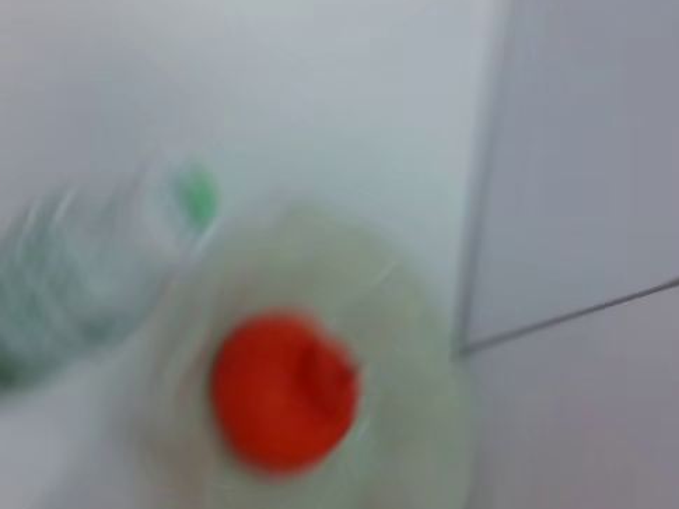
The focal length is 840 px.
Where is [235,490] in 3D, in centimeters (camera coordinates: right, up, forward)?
(-5.7, -13.1, 46.6)

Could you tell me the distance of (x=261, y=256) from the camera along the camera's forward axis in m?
0.483

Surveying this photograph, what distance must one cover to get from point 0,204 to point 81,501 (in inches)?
5.98

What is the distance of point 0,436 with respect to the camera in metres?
0.391

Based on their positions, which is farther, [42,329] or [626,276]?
[626,276]

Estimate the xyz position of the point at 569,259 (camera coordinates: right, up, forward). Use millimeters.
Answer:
(160, -4, 599)

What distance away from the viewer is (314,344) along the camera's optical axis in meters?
0.451

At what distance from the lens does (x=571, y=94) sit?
684 mm

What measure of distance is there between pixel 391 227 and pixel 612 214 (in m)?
0.152

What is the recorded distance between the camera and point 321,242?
19.78 inches

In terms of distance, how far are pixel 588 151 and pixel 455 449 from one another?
0.251 metres

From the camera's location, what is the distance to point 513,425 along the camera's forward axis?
564 mm

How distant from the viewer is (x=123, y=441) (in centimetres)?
43.3

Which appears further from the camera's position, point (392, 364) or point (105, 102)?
point (392, 364)

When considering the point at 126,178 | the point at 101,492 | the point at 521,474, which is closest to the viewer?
the point at 101,492

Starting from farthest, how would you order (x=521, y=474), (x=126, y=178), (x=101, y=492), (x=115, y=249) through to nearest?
1. (x=521, y=474)
2. (x=126, y=178)
3. (x=101, y=492)
4. (x=115, y=249)

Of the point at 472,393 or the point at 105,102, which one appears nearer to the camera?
the point at 105,102

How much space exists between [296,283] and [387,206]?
14.5cm

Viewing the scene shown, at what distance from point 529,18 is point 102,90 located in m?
0.440

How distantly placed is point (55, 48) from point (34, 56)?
1.5 centimetres

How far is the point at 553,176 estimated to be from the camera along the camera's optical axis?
652 millimetres

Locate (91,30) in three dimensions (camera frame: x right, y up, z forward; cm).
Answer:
(-14.0, 12.6, 48.4)

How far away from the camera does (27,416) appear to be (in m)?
0.403
